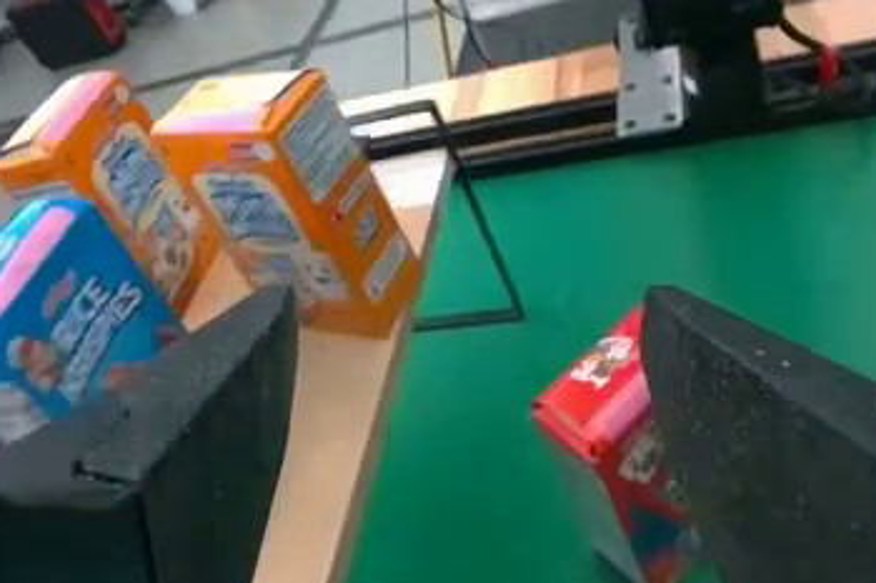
[request] With pixel columns counted from the left edge, is the blue cereal box at (48,319)'s column minus the centre column positive or negative?
[reply] negative
[request] If the image were mistakenly rotated a full 360 degrees, which side of centre would the orange box at (254,141) land on, left or right?
[reply] left
